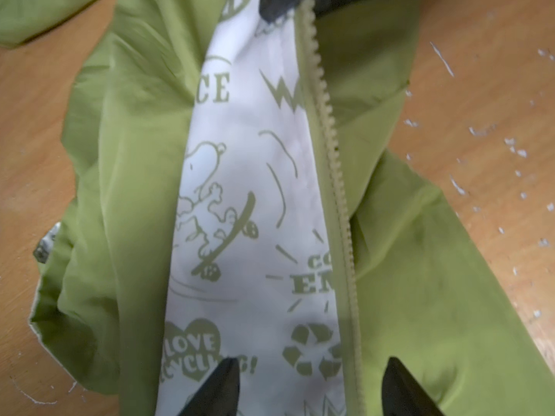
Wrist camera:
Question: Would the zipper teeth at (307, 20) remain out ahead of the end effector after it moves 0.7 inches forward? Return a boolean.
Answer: true

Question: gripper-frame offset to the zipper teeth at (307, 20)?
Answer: right: 0.1 inches, then up: 4.2 inches, then forward: 1.6 inches

